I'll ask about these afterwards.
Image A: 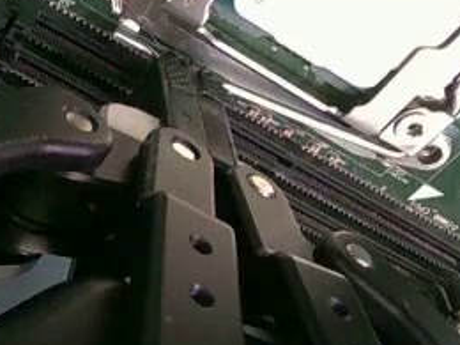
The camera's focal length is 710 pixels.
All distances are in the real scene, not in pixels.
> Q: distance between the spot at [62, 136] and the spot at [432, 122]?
9.5 cm
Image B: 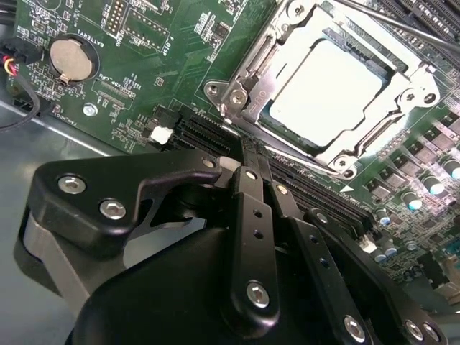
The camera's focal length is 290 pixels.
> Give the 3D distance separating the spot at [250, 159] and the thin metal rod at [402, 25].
8.9 cm
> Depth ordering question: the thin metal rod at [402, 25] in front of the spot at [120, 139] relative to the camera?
yes
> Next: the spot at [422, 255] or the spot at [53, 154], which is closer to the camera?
the spot at [53, 154]
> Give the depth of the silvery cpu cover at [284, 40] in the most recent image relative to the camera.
12.7 cm
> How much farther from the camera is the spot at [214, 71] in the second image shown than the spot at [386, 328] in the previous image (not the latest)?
3.0 cm
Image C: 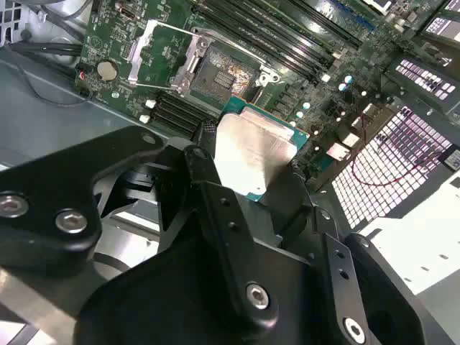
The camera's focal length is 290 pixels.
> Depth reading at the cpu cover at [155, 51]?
29.0 cm
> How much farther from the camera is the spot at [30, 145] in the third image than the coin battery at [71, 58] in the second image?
9.2 cm
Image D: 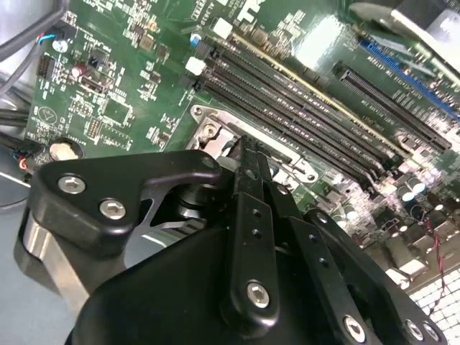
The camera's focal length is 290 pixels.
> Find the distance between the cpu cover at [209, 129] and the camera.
18.4 cm
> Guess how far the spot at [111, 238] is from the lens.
6.6 cm
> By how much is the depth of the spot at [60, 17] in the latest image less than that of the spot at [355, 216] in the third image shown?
13.6 cm
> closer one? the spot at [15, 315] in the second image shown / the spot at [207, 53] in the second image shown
the spot at [207, 53] in the second image shown
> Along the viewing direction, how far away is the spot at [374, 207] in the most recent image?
22.1 cm
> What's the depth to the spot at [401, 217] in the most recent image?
22.4 cm
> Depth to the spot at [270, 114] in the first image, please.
16.7 cm
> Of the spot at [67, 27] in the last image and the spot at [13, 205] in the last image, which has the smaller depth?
the spot at [67, 27] in the last image
